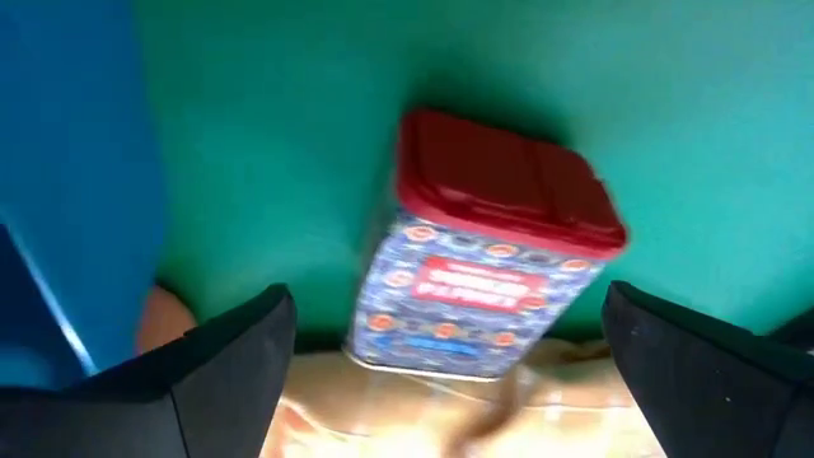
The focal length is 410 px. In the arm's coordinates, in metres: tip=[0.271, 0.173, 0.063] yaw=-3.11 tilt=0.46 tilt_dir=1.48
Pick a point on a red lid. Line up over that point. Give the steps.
Red lid: pixel (499, 185)
Spot straight below the gripper: (448, 277)
Error right in the image ≈ 0.013 m
Error up in the image ≈ 0.022 m
Image right, in the arm's axes = (cos(yaw), sin(yaw)) = (cos(-3.11), sin(-3.11)) = (-1.000, -0.032)
Image up, in the arm's axes = (-sin(yaw), cos(yaw)) = (0.032, -1.000)
Move = error right × image right + error up × image up = 0.013 × (-1.000, -0.032) + 0.022 × (0.032, -1.000) = (-0.012, -0.022) m
Target = tip + move = (0.271, 0.173) + (-0.012, -0.022) = (0.259, 0.151) m
Length of the move = √((-0.012)² + (-0.022)²) = 0.025 m
Lined up before the move (within 0.02 m)? 0.025 ≥ 0.02, so no
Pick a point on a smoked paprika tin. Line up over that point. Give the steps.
Smoked paprika tin: pixel (504, 234)
Spot straight below the gripper: (448, 277)
Error right in the image ≈ 0.014 m
Error up in the image ≈ 0.017 m
Image right, in the arm's axes = (cos(yaw), sin(yaw)) = (cos(-3.11), sin(-3.11)) = (-1.000, -0.032)
Image up, in the arm's axes = (-sin(yaw), cos(yaw)) = (0.032, -1.000)
Move = error right × image right + error up × image up = 0.014 × (-1.000, -0.032) + 0.017 × (0.032, -1.000) = (-0.013, -0.017) m
Target = tip + move = (0.271, 0.173) + (-0.013, -0.017) = (0.258, 0.156) m
Length of the move = √((-0.013)² + (-0.017)²) = 0.021 m
Lined up before the move (within 0.02 m)? 0.021 ≥ 0.02, so no
